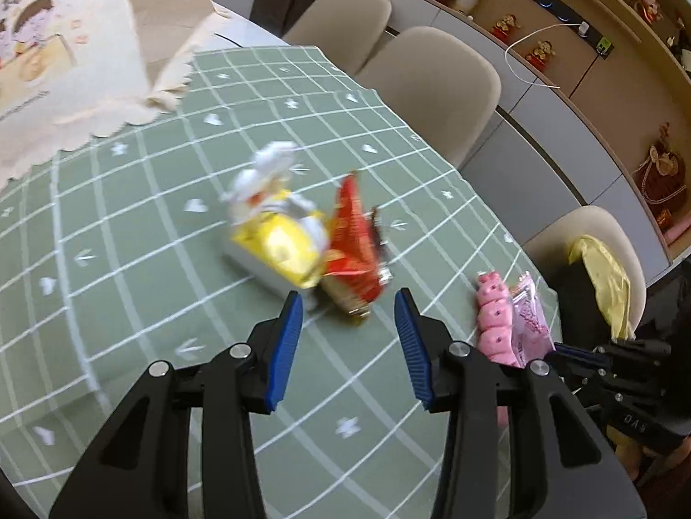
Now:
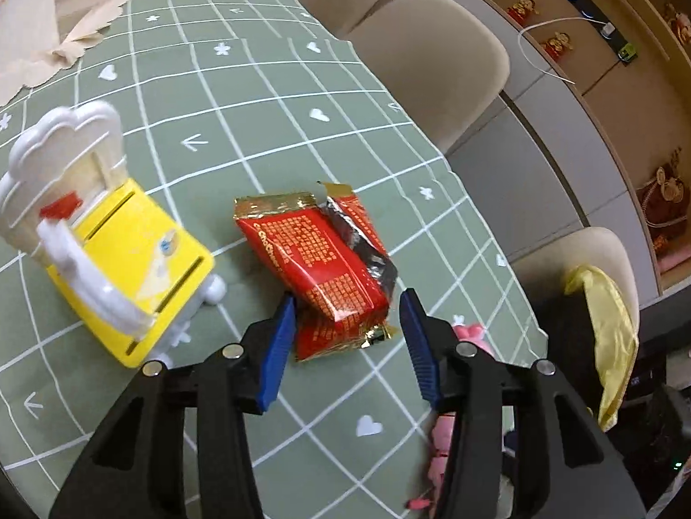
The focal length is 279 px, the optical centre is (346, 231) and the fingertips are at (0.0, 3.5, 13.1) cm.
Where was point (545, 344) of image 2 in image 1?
[555, 299]
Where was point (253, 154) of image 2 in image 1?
[338, 175]
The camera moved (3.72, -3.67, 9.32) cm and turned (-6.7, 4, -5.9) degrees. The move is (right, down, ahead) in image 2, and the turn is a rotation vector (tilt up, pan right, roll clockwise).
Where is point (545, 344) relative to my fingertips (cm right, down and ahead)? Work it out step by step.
Match in image 1: (555, 299)
Lens distortion: noticeable, but triangulation still works here
Without the rotation = (555, 299) rotated by (6.7, -4, 5.9) degrees = (516, 281)
Parallax in y = 281 − 344 = -63 px
Pixels from centre = 281 − 231 = 50 px
Depth = (focal length × move down − pixels from centre × move ahead) / parallax = (279 × (-3.67) − 50 × 9.32) / (-63) = (-1023.93 − 466) / (-63) = -1489.93 / (-63) = 23.6 cm
Right of the camera ≈ 22.4 cm
Down from the camera ≈ 12.7 cm
Offset = (right, down, depth) − fingertips = (22.4, 12.7, 23.6) − (0.0, 3.5, 13.1) = (22.4, 9.2, 10.5) cm
Between the fingers? no
